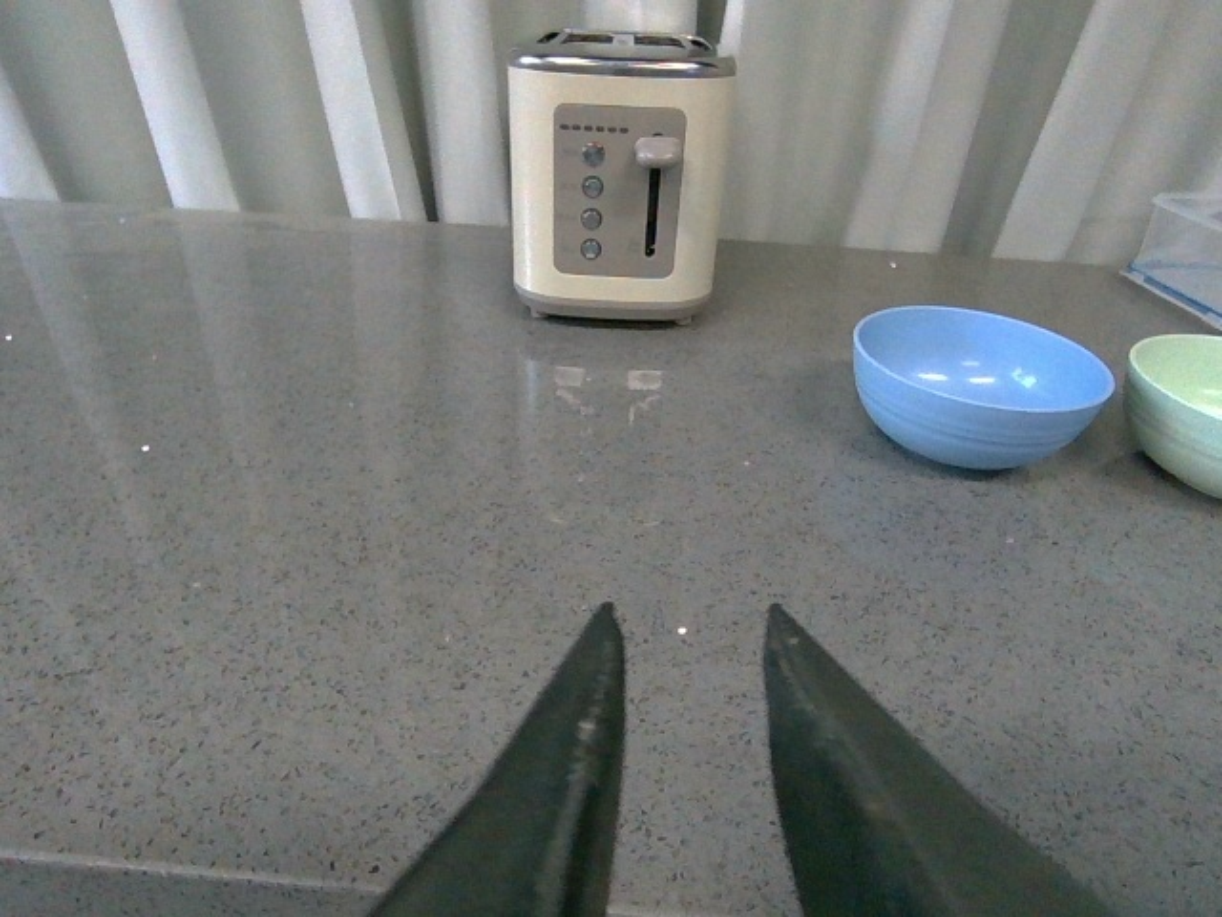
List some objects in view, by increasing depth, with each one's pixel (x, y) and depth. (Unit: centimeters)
light green bowl: [1173, 398]; 38.3 cm
blue bowl: [953, 386]; 47.2 cm
cream toaster: [619, 140]; 48.9 cm
clear plastic container: [1179, 260]; 68.8 cm
white curtain: [1018, 128]; 72.5 cm

